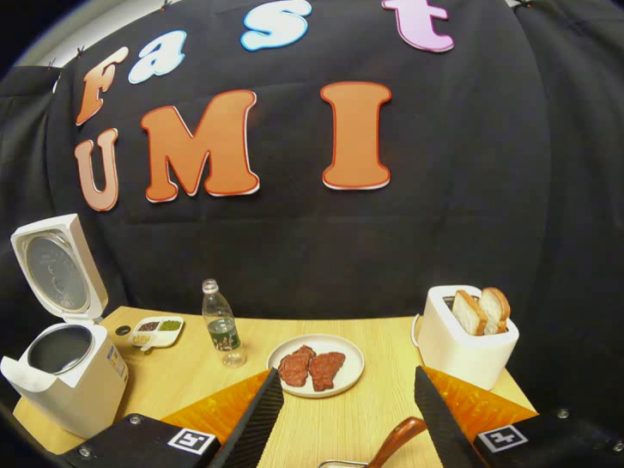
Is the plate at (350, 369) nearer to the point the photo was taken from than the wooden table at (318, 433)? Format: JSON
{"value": false}

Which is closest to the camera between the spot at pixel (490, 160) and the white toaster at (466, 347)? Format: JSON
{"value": "white toaster at (466, 347)"}

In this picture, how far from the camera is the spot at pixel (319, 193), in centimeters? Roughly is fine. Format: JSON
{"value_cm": 65}

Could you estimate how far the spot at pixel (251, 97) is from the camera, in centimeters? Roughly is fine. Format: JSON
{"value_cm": 58}

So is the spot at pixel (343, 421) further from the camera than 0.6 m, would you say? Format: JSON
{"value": false}

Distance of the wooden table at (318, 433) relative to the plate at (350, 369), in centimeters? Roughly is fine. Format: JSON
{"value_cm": 18}

